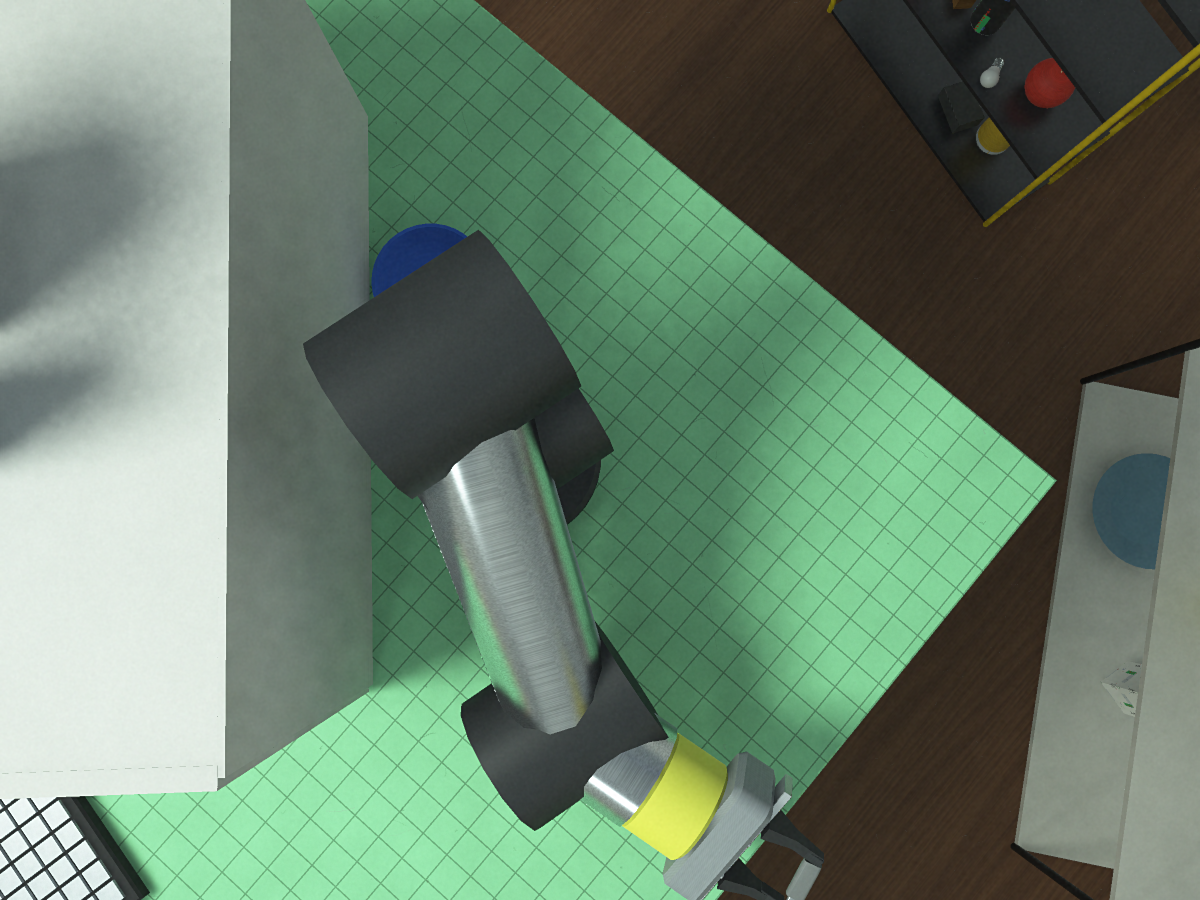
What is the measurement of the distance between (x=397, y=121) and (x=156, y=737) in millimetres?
548

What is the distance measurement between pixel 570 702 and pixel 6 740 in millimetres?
309

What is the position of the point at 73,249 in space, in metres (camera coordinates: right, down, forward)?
(-0.275, -0.105, 0.469)

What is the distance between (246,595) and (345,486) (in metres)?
0.20

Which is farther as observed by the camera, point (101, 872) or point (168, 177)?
point (101, 872)

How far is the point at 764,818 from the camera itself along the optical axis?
1.952 ft

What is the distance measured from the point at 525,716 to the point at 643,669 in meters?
0.17

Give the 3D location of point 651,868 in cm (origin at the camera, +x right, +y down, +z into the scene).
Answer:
(4.1, 33.6, 71.8)

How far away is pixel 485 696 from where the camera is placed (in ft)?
2.06

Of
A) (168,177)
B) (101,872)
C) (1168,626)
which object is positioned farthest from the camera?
(1168,626)

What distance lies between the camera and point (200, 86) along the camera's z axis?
0.48 metres

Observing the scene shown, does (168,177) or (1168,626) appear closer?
(168,177)

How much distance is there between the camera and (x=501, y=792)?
23.23 inches

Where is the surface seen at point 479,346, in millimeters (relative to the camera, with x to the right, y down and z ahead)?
(-60, -52, 448)

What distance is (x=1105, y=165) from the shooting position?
1727 mm

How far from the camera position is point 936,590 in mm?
741

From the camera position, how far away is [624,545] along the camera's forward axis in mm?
745

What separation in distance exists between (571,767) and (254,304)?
354 millimetres

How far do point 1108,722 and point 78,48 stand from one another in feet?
5.86

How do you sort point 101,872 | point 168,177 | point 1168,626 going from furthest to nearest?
point 1168,626
point 101,872
point 168,177

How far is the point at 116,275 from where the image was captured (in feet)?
1.53

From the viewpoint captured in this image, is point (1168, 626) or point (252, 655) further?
point (1168, 626)

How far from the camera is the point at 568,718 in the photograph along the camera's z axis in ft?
1.94
